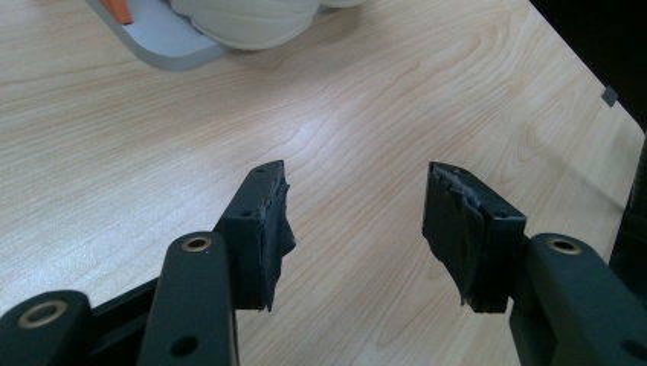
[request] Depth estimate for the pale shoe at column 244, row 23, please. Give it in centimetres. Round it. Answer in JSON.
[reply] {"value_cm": 19}
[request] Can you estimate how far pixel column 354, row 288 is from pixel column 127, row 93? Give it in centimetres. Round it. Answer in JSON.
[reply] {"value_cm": 17}
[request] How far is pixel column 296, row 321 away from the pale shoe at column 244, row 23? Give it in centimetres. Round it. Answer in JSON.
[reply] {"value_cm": 17}
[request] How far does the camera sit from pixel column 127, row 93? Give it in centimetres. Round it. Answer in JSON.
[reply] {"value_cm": 18}
